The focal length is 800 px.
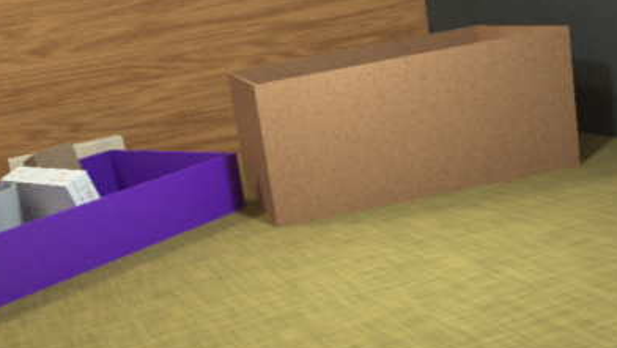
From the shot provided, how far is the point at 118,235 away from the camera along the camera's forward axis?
0.923m

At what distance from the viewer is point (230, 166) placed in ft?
3.435

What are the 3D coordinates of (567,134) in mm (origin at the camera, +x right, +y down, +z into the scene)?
(311, -47, 1007)

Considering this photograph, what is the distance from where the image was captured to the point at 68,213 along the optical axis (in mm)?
873

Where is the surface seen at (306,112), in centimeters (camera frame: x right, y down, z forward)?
(-0.3, -7.1, 93.2)

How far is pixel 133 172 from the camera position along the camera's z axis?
122.1 centimetres

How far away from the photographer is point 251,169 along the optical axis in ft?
3.624

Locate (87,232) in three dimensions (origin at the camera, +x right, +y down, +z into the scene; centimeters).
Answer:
(-25.0, 6.6, 89.1)

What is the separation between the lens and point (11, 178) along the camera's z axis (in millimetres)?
1022

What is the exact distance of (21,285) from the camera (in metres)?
0.833

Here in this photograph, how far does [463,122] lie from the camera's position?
976mm

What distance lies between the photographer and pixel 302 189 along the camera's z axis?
0.948 m
